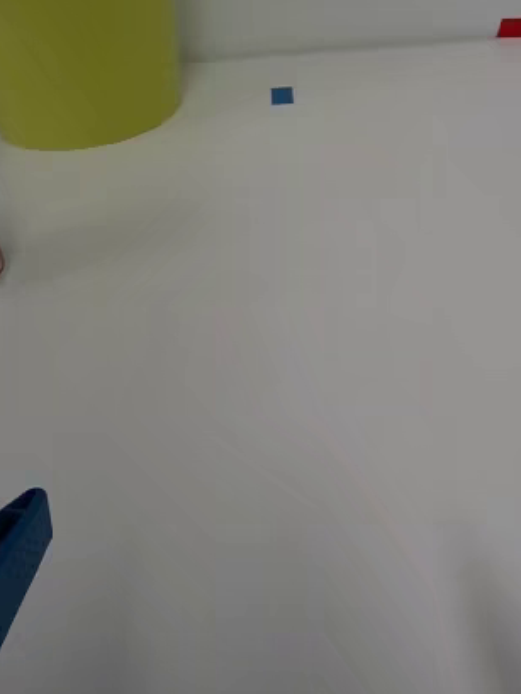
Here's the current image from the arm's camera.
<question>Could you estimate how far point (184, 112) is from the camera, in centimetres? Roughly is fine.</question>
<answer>55</answer>
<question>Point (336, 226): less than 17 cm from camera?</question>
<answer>No.</answer>
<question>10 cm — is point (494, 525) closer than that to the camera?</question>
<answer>No.</answer>
